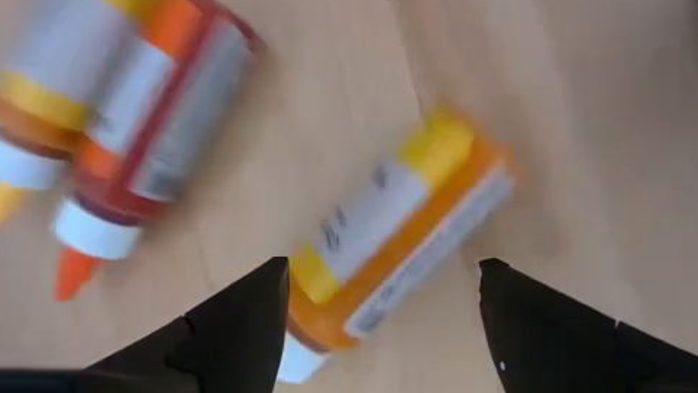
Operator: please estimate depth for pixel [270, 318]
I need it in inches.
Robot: 3.4 inches
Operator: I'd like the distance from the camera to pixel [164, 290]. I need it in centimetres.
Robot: 18.3 centimetres
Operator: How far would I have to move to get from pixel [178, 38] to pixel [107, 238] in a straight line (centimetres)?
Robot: 7.1 centimetres
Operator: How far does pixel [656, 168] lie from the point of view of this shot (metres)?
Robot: 0.151 metres
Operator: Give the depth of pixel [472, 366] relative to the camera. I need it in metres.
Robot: 0.160 metres
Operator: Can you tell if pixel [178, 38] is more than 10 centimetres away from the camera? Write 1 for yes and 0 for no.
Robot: 1
